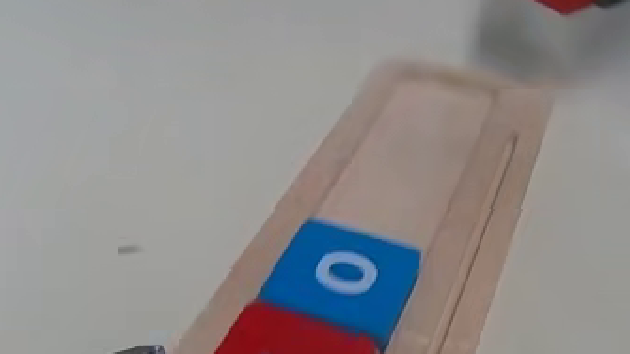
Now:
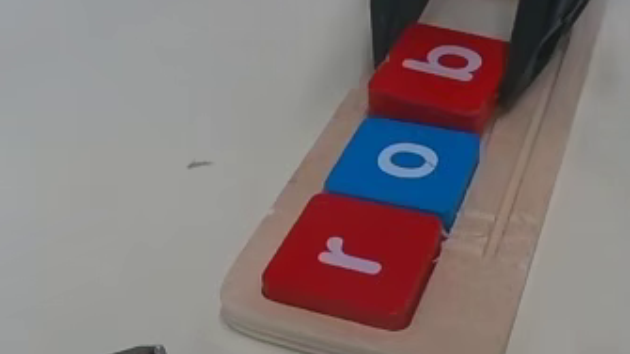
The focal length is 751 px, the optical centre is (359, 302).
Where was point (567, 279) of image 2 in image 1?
out of view
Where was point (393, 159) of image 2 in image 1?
[332, 269]
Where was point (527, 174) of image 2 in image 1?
[465, 291]
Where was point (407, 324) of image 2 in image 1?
out of view
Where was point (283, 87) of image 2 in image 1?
[224, 169]
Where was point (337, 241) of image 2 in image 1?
out of view
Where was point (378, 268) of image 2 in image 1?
out of view
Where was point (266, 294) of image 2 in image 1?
out of view
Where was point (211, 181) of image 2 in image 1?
[142, 272]
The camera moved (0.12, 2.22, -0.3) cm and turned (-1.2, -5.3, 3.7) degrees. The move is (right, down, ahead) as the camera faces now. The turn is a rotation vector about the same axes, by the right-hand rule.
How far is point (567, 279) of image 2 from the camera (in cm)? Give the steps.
Match in image 1: out of view, so can't triangulate
Estimated depth ≈ 16.1 cm
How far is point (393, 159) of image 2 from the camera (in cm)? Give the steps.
Match in image 1: (332, 269)
Lens distortion: small
With the camera's turn undone = (332, 269) rotated by (1.2, 5.3, -3.7) degrees = (399, 253)
Disparity in y = 253 - 159 = 94 px
Pixels from centre = 253 - 302 = -49 px
Depth = (focal length × move down - pixels from centre × move ahead) / disparity = (751 × 2.22 - (-49) × (-0.3)) / 94 = (1667.22 - 14.7) / 94 = 1652.52 / 94 = 17.6 cm
